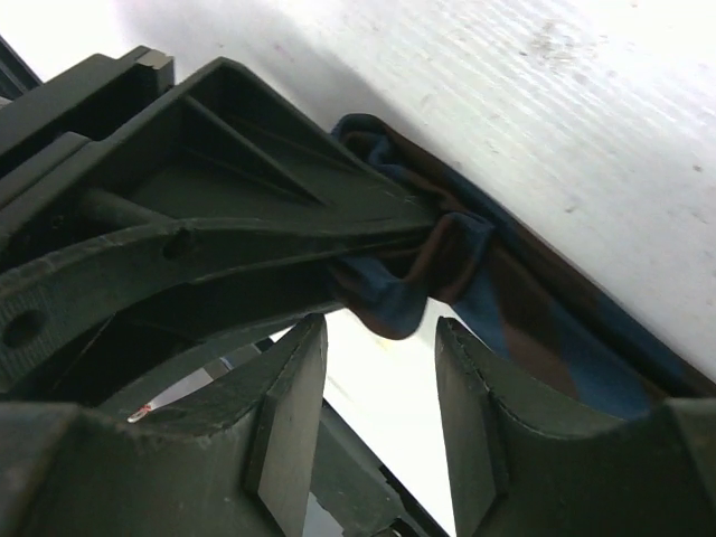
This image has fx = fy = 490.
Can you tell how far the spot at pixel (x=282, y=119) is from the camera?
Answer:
14.9cm.
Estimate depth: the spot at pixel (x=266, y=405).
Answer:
8.3cm.
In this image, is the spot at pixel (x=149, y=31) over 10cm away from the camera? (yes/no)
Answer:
Yes.
